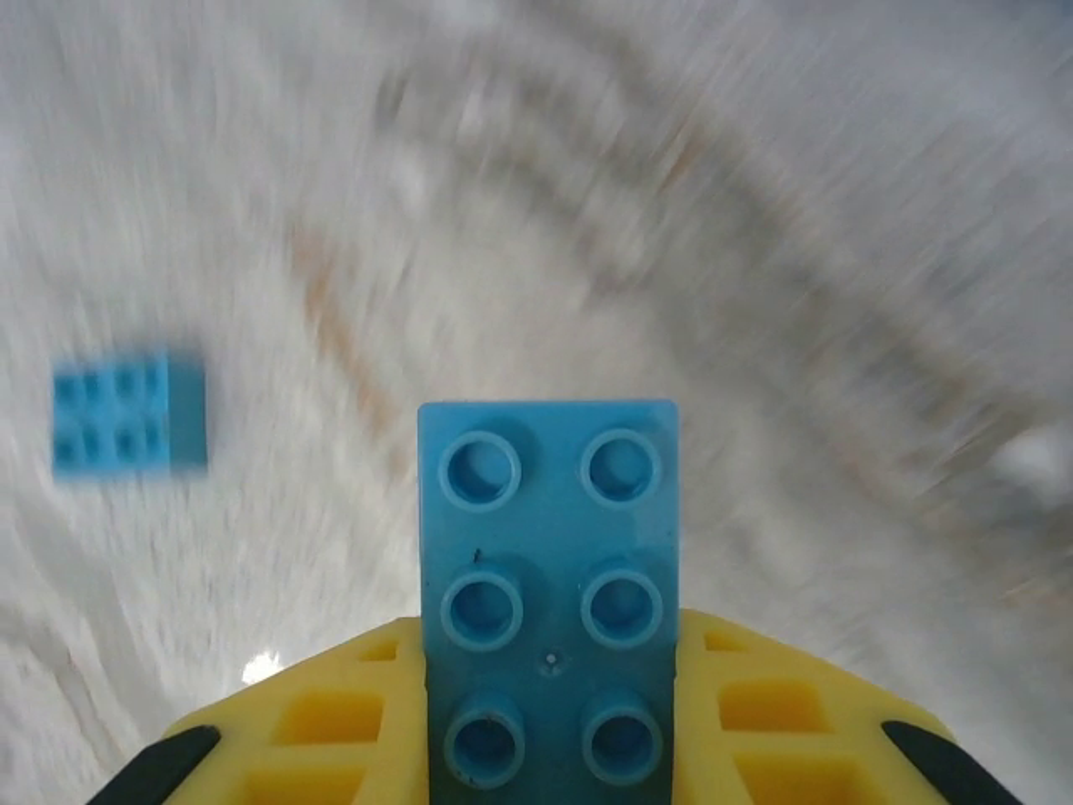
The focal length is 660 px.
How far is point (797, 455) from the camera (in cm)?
18.5
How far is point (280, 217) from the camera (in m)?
0.200
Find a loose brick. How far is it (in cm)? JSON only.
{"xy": [128, 415], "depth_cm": 17.1}
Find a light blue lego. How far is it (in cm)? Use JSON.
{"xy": [549, 579], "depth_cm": 7.6}
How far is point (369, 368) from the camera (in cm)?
19.2
